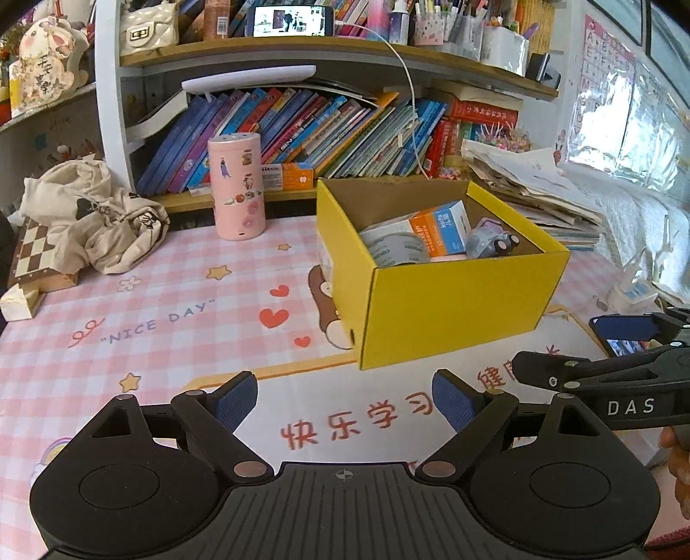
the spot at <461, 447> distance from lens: 6.7 centimetres
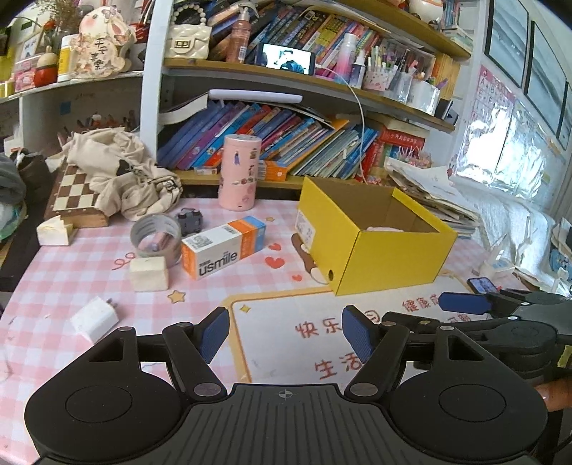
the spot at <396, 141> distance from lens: 79.8 centimetres
